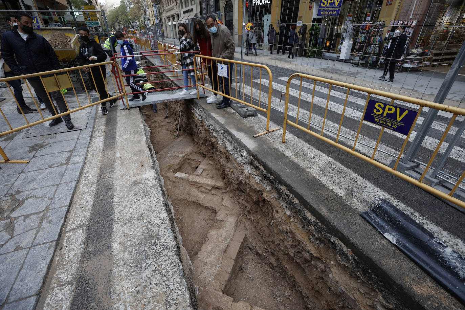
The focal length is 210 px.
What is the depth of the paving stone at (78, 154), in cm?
376.2
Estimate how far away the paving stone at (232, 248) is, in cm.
296.7
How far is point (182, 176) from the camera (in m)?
4.297
